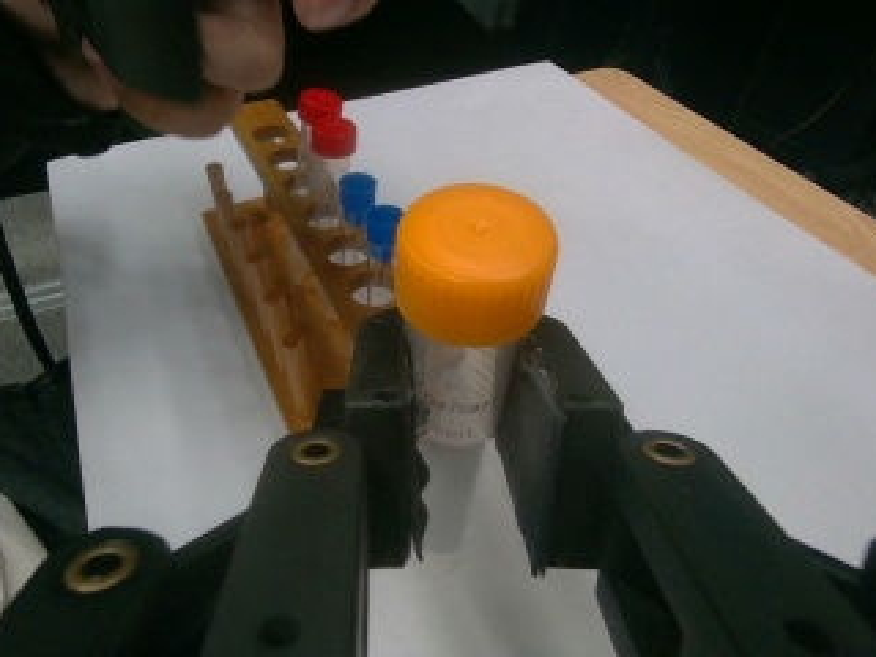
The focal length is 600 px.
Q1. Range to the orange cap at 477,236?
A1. 62 millimetres

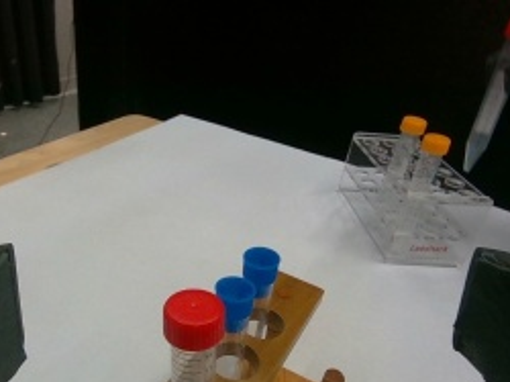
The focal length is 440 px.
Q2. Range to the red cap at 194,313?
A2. 147 millimetres

